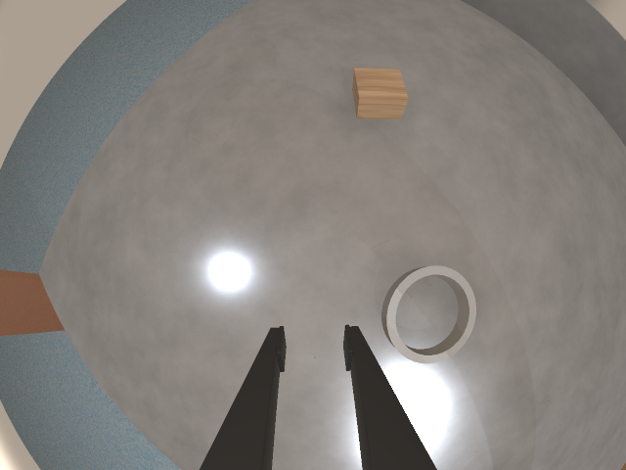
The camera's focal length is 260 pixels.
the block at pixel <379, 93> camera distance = 23.4 cm
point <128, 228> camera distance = 27.1 cm
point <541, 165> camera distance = 24.6 cm
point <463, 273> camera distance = 23.4 cm
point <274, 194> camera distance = 26.3 cm
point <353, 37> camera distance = 29.8 cm
